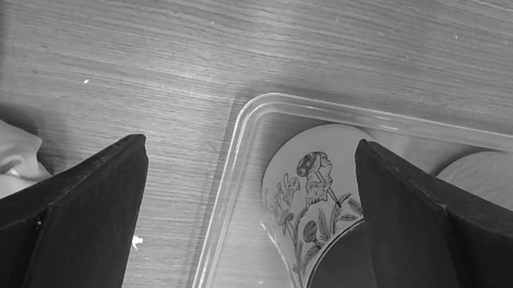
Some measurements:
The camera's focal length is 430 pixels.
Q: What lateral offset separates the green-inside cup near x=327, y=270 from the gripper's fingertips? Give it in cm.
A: Right: 3.9 cm
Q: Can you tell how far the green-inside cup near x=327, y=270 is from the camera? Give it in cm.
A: Roughly 22.4 cm
